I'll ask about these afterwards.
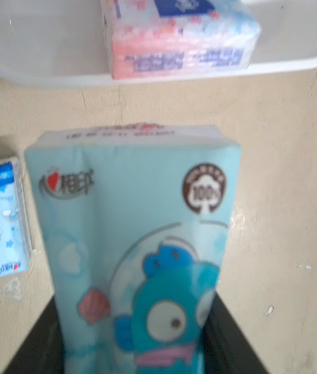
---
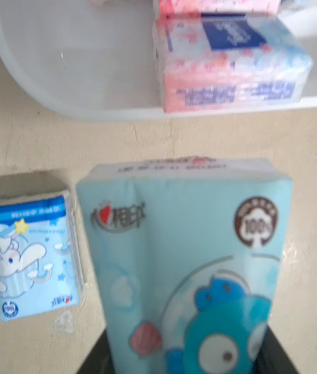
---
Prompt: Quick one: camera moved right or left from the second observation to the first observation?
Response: right

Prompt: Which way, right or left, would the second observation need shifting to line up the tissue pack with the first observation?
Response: left

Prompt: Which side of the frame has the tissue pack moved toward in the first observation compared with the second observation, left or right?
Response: left

